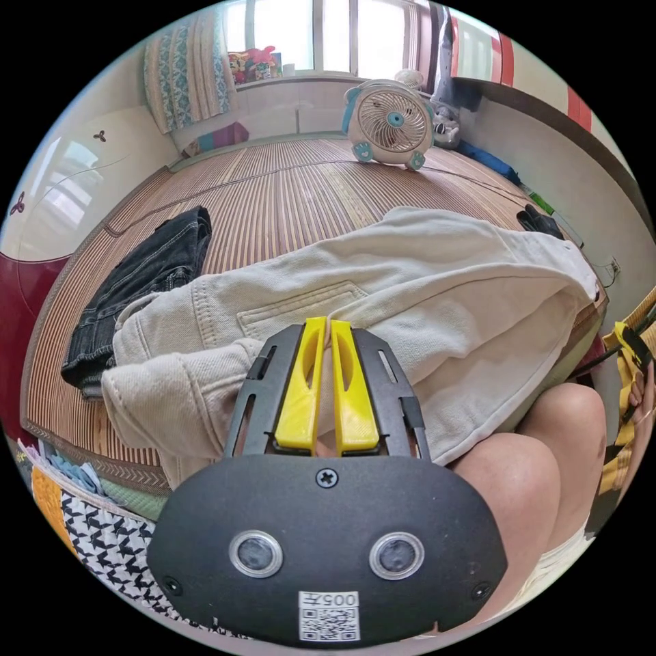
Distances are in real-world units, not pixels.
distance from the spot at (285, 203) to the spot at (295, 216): 7.1 cm
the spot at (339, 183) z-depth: 40.1 cm
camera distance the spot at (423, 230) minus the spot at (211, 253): -5.0 cm
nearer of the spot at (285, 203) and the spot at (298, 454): the spot at (298, 454)
